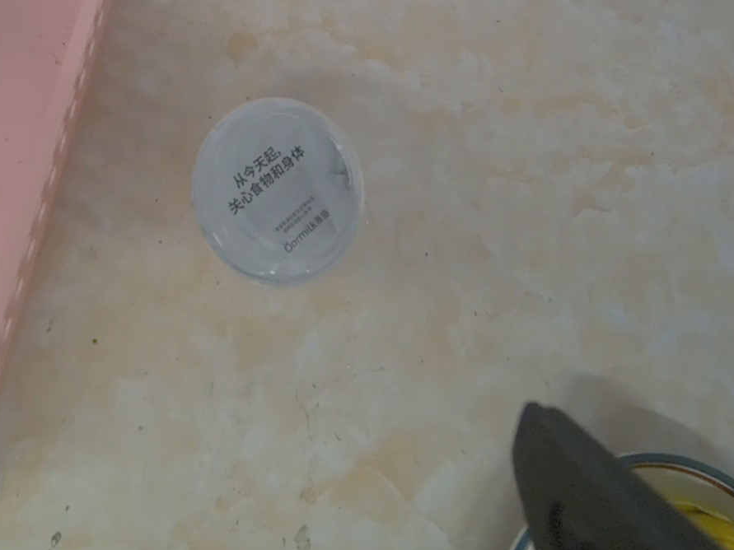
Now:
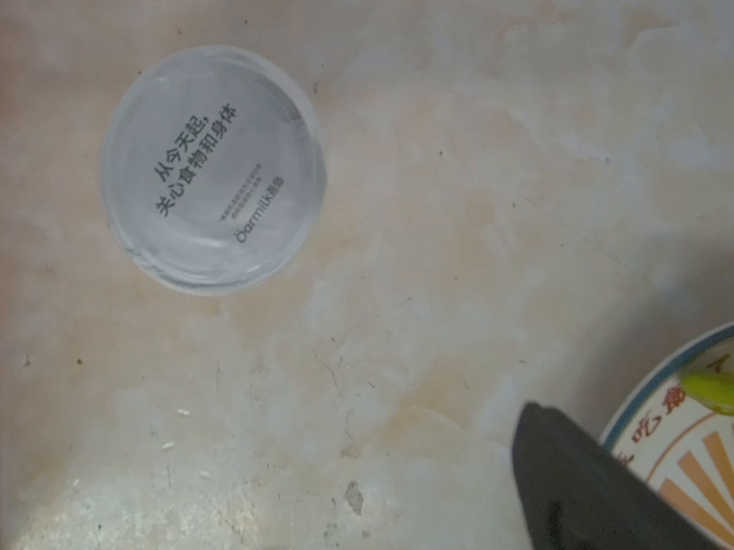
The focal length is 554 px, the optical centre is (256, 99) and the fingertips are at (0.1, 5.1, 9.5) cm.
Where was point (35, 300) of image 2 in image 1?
[73, 274]
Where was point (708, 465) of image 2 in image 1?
out of view
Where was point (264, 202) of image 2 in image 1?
[309, 227]
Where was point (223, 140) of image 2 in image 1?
[289, 172]
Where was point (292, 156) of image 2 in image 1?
[336, 199]
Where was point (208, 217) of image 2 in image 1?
[266, 225]
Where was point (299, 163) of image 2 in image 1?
[340, 206]
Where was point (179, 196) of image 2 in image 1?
[248, 202]
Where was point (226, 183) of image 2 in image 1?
[285, 203]
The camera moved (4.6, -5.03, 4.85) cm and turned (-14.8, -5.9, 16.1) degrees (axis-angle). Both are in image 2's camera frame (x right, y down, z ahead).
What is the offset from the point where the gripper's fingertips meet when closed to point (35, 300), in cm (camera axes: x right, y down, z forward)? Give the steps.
Match in image 1: (73, 274)
Lens distortion: small
Without the rotation = (73, 274) rotated by (14.8, 5.9, -16.1) degrees = (174, 157)
Shift in y = 157 - 300 = -143 px
Pixels from centre = 157 - 99 = 58 px
Depth = (focal length * move down - pixels from centre * move ahead) / shift = (554 * (-5.03) - 58 * 4.85) / (-143) = (-2786.62 - 281.3) / (-143) = -3067.92 / (-143) = 21.5 cm
Right of the camera ~ -8.6 cm
Down from the camera ~ 7.3 cm
Offset = (right, down, depth) - fingertips = (-8.6, 7.3, 21.5) - (0.1, 5.1, 9.5) = (-8.7, 2.2, 12.0) cm
Would closing now pinch that exact spot? no
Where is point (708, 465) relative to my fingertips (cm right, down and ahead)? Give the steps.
Match in image 1: out of view, so can't triangulate
Depth ~ 21.7 cm
Right of the camera ~ 17.8 cm
Down from the camera ~ 13.4 cm
Offset = (right, down, depth) - fingertips = (17.8, 13.4, 21.7) - (0.1, 5.1, 9.5) = (17.7, 8.3, 12.2) cm
Would closing now pinch that exact spot? no
